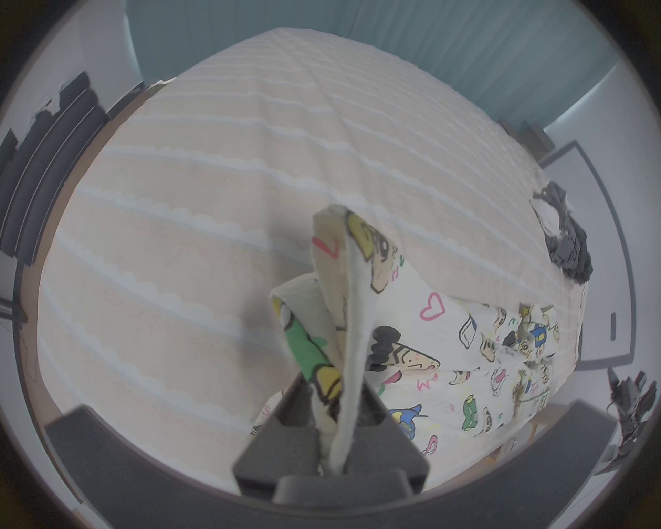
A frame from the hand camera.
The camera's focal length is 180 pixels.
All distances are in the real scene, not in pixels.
Measure the point at (324, 203) to the point at (399, 163), straight line.
Roughly 14.5 cm
Does the point at (266, 183) lie beyond 7.2 cm of the camera?
Yes
Is the point at (324, 203) nearer to the camera than the point at (259, 286), or the other way round?
The point at (259, 286)
How far away does the point at (491, 263) sit from the point where this was shot?
Roughly 22.9 cm
The point at (200, 255) is how far from the camera?
Roughly 13.5 cm
What's the range from the camera to the point at (399, 163)?
Roughly 22.8 cm
